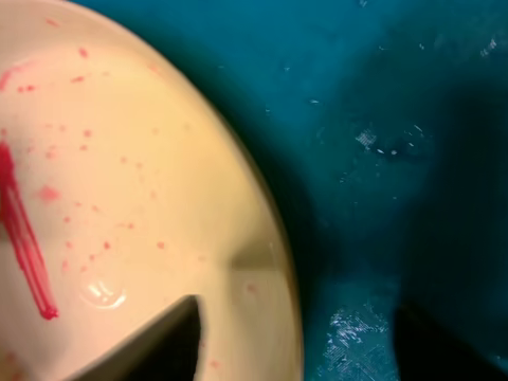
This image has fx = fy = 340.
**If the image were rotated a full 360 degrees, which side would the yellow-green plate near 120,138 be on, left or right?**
left

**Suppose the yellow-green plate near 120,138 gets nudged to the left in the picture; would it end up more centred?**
no

